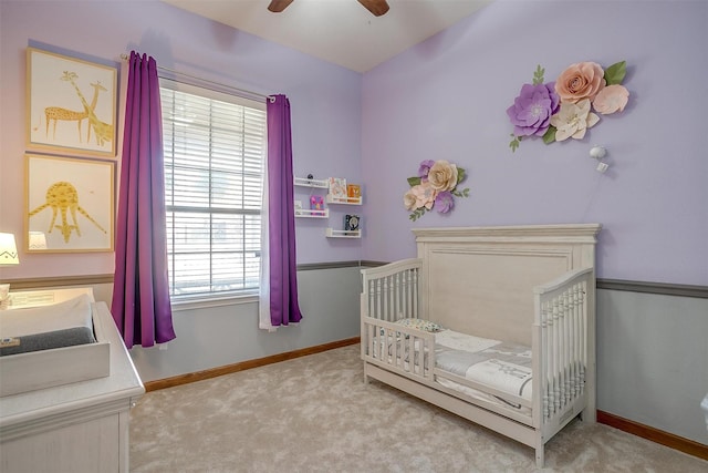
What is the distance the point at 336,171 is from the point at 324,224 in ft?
1.69

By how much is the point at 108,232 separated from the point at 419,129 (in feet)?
7.84

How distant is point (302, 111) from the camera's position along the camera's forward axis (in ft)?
10.3

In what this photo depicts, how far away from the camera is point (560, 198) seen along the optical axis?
2.16 m

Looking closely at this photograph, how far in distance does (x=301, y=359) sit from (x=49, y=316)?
2248 mm

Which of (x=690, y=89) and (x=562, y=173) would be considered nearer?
(x=690, y=89)

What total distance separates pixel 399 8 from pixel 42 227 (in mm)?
2681

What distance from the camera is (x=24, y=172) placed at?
6.61 ft

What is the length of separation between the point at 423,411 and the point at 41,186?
2.55 m

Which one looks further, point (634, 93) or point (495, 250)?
point (495, 250)

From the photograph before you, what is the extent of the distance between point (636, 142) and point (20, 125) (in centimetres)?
334

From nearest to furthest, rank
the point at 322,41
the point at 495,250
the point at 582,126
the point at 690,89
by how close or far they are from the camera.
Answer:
the point at 690,89, the point at 582,126, the point at 495,250, the point at 322,41

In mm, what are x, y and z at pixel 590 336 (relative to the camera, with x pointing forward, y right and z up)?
(1982, 1300, -548)

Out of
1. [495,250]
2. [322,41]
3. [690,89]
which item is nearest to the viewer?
[690,89]

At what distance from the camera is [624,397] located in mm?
1926

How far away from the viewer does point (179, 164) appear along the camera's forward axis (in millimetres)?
2561

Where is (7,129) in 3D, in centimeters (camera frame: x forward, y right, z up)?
(197, -190, 59)

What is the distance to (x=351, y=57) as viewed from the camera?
10.7ft

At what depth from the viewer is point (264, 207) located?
2.85 metres

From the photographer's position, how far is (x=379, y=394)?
92.3 inches

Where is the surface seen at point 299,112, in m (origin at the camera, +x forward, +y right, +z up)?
(3.13, -0.48, 1.08)

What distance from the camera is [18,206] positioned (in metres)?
1.99

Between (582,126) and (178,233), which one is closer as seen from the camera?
(582,126)
